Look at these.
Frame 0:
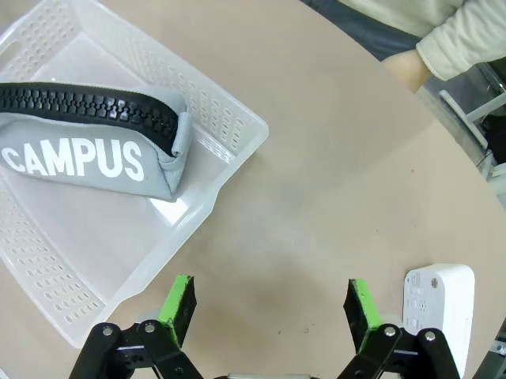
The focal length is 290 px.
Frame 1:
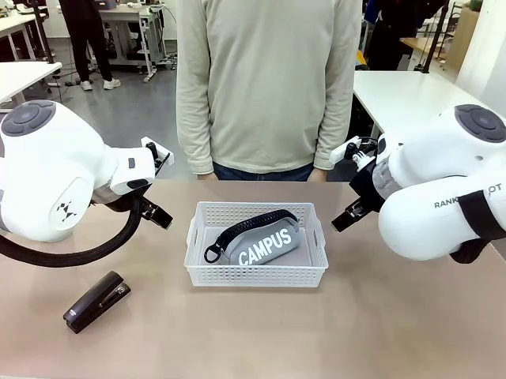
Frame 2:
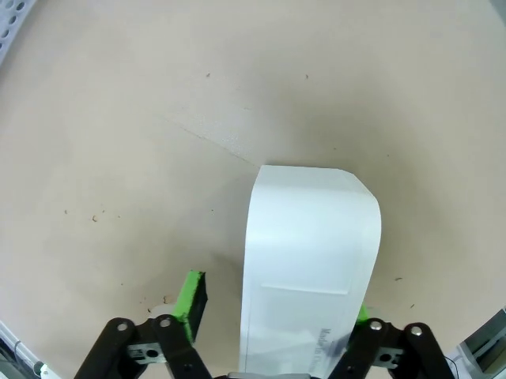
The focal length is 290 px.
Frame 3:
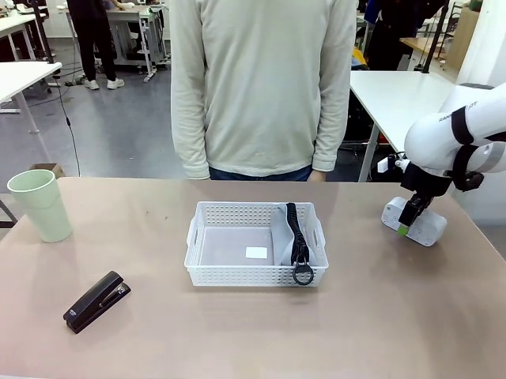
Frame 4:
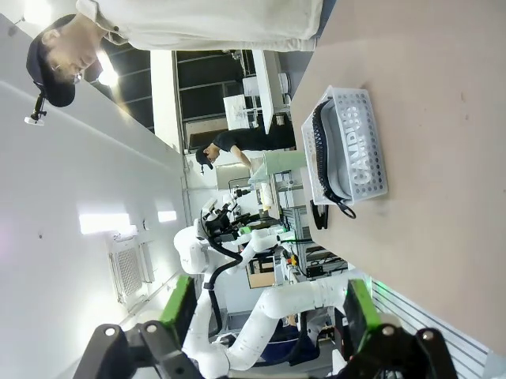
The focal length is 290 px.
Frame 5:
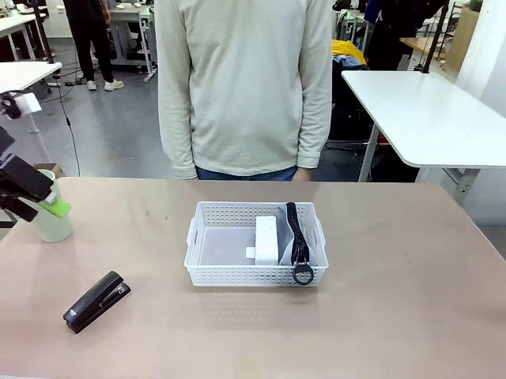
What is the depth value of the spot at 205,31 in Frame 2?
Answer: Maybe 13.0 centimeters.
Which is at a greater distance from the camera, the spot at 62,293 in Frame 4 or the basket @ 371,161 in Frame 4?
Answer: It would be the spot at 62,293 in Frame 4.
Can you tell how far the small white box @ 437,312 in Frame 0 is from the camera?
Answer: Somewhere near 21.2 centimeters.
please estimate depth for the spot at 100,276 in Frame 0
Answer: 23.9 centimeters, roughly.
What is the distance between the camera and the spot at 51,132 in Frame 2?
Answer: 16.4 centimeters, roughly.
